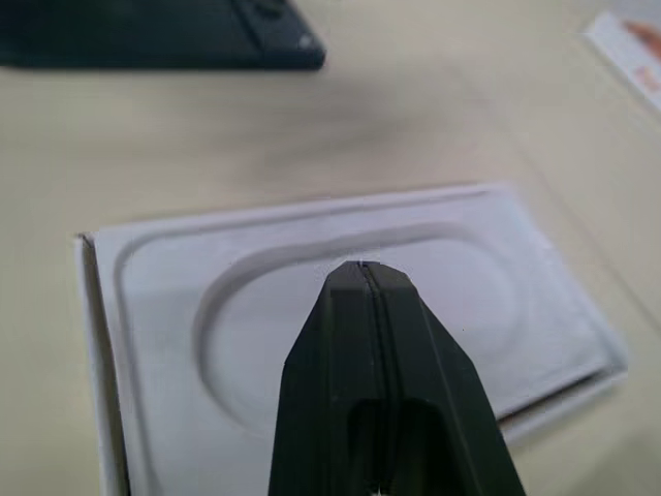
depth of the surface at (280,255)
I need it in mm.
138mm

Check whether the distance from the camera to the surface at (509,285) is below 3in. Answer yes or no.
no

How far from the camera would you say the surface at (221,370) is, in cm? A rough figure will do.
11cm

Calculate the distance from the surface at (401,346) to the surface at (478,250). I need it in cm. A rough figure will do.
12cm

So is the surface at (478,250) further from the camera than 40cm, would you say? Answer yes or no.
no

